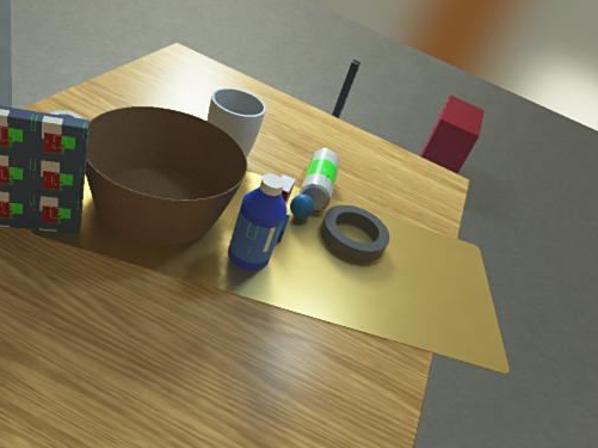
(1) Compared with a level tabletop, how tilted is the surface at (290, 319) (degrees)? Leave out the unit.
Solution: 0
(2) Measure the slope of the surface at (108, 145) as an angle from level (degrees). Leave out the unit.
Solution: 76
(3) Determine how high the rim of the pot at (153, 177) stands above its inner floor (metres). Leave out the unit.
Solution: 0.097
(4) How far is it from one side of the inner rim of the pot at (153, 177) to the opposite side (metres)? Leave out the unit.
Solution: 0.221
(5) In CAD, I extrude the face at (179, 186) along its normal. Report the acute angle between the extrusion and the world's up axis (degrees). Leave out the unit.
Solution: 0
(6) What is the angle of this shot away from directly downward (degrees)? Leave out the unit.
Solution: 53
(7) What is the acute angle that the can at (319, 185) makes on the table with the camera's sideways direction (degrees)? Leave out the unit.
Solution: 79
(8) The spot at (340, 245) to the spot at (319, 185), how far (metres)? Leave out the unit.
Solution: 0.111
